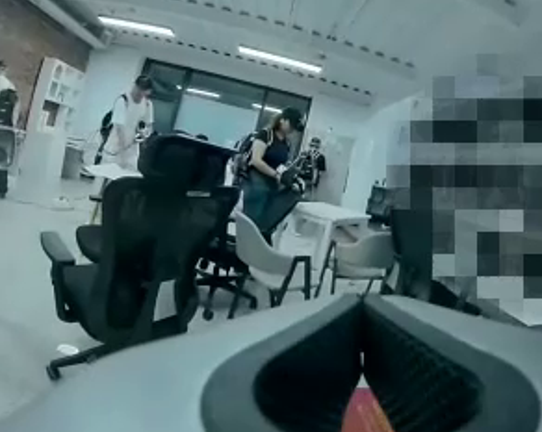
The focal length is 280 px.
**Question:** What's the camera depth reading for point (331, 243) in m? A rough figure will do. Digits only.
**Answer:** 2.1

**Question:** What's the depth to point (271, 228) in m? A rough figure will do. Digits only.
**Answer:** 2.0

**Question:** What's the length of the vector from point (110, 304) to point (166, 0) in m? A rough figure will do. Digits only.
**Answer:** 3.8

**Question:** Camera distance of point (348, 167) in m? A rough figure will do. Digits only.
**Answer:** 4.7

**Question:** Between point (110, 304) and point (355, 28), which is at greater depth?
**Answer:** point (355, 28)

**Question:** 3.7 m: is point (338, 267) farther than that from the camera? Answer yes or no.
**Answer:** No

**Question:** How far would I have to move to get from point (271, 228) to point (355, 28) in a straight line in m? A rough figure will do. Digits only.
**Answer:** 2.6

